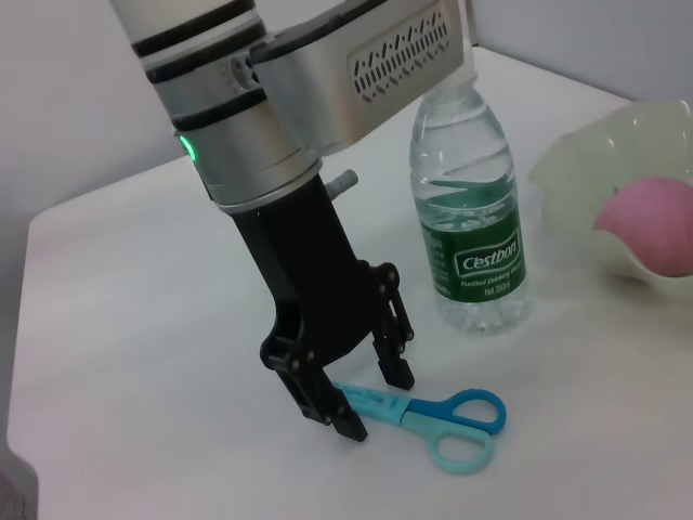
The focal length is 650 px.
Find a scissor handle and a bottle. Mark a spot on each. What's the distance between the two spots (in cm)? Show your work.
Scissor handle: pixel (431, 428), depth: about 36.1 cm
Bottle: pixel (462, 172), depth: about 35.8 cm
Gap in the image plane: about 14.1 cm
Depth gap = 36.1 - 35.8 = 0.3 cm
Straight-line distance = sqrt(gap in the image plane^2 + depth gap^2) = sqrt(14.1^2 + 0.3^2) = 14.1 cm
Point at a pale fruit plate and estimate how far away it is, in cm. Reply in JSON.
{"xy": [641, 141], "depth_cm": 49.6}
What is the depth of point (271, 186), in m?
0.281
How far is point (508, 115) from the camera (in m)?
0.676
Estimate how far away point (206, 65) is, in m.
0.258
